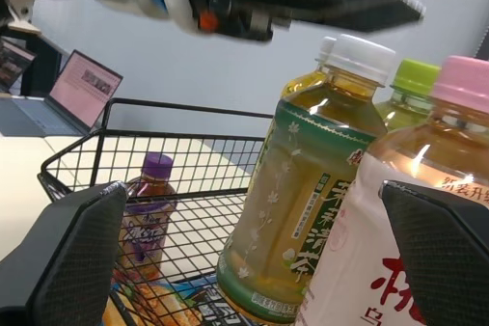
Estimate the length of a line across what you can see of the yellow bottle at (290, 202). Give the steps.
True size ≈ 15.2 cm
Endpoints: (238, 310), (369, 41)
Apparent size = √((369 − 238)² + (310 − 41)²) = 299 px
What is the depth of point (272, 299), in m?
0.198
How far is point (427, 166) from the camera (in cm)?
13.1
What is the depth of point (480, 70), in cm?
12.3
